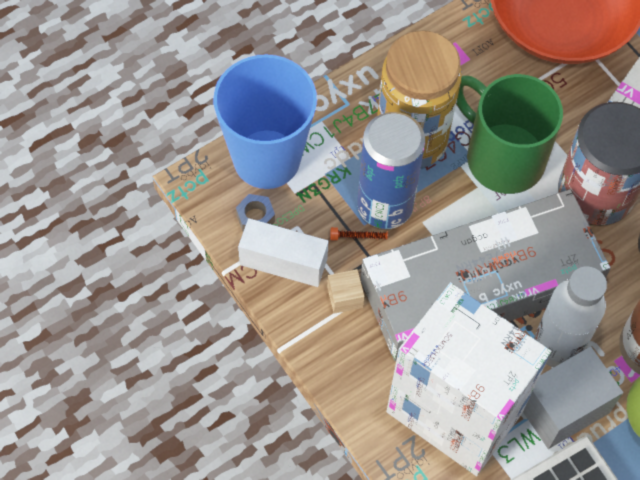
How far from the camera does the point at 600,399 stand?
120.0 cm

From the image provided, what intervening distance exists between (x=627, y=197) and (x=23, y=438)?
3.410ft

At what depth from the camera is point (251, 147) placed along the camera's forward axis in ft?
4.085

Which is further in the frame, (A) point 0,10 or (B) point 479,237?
(A) point 0,10

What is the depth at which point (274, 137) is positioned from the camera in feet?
4.463

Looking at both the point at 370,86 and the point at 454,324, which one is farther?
the point at 370,86

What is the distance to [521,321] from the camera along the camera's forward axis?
4.231 feet

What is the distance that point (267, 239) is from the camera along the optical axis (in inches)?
50.19

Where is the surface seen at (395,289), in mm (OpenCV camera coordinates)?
(66, 44, 1247)

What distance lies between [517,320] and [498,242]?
7.7cm

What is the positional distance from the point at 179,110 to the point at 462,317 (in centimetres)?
117.5

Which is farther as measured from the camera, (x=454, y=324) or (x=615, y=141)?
(x=615, y=141)

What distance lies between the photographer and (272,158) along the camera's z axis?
1267mm

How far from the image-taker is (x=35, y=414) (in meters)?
2.003

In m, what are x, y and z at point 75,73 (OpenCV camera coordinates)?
(-0.386, -0.263, 2.239)

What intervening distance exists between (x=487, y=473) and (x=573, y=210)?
0.819 ft

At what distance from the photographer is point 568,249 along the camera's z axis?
1.266 metres
